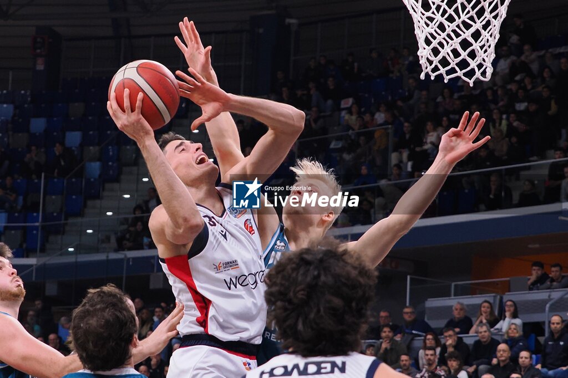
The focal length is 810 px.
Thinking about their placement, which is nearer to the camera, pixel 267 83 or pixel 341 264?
pixel 341 264

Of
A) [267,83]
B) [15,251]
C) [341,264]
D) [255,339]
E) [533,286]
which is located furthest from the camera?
[267,83]

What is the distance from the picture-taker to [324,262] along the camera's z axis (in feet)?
7.19

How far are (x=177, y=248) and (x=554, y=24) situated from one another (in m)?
15.2

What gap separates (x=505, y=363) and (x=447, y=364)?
31.6 inches

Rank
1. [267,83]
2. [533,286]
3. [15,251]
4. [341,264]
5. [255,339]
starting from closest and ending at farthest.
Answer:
[341,264] → [255,339] → [533,286] → [15,251] → [267,83]

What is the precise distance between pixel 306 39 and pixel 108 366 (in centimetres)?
1761

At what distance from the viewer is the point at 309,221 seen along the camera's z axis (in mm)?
4227

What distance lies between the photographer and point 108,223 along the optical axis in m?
14.3

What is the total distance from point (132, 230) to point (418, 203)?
38.5 ft

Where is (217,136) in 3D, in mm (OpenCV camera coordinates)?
(-342, -273, 4188)

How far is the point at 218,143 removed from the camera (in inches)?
165

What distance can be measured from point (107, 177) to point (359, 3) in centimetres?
790

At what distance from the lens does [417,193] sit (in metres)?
3.55

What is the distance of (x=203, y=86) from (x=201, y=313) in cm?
97

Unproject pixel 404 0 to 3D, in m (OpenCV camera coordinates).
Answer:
(0.87, -1.36, 5.88)

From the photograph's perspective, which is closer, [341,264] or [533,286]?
[341,264]

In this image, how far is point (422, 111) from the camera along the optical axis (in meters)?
14.2

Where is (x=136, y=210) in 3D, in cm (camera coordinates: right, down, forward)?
(-272, 39, 1502)

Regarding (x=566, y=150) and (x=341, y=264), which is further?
(x=566, y=150)

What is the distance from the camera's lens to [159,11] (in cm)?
1939

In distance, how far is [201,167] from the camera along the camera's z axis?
3.73 m

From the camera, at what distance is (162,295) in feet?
57.6
